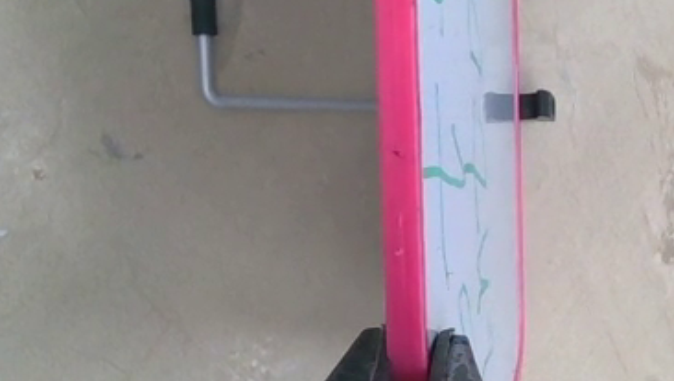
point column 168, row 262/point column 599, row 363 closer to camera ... Point column 168, row 262.
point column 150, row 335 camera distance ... 338 millimetres.
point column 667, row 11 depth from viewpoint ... 456 millimetres.
